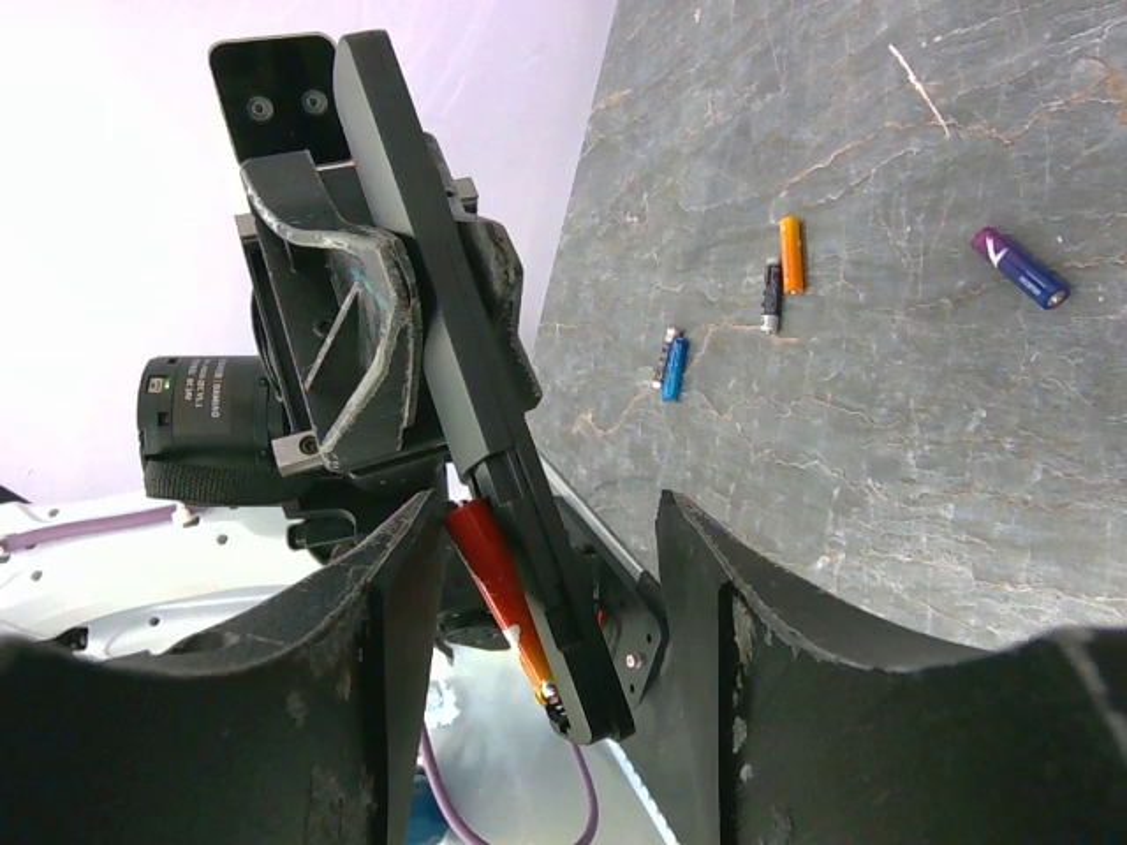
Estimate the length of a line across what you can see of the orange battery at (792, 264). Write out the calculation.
Actual size ~ 4.3 cm
Edge pixels: (789, 217), (794, 292)
Apparent size = sqrt((794 - 789)**2 + (292 - 217)**2) = 75 px
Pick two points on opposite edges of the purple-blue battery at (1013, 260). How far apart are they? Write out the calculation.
Actual size ~ 4.3 cm
Edge pixels: (980, 232), (1062, 302)
Apparent size = sqrt((1062 - 980)**2 + (302 - 232)**2) = 108 px
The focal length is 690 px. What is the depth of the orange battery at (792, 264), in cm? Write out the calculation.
Distance = focal length * actual size / apparent size = 690 * 4.3 / 75 = 39.6 cm
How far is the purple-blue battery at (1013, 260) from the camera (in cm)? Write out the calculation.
Distance = focal length * actual size / apparent size = 690 * 4.3 / 108 = 27.5 cm
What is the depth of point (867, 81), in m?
0.347
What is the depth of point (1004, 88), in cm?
28.2
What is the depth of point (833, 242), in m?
0.357
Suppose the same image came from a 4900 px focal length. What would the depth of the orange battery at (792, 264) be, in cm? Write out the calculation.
Distance = focal length * actual size / apparent size = 4900 * 4.3 / 75 = 280.9 cm
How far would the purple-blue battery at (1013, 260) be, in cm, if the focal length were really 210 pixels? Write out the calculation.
Distance = focal length * actual size / apparent size = 210 * 4.3 / 108 = 8.4 cm
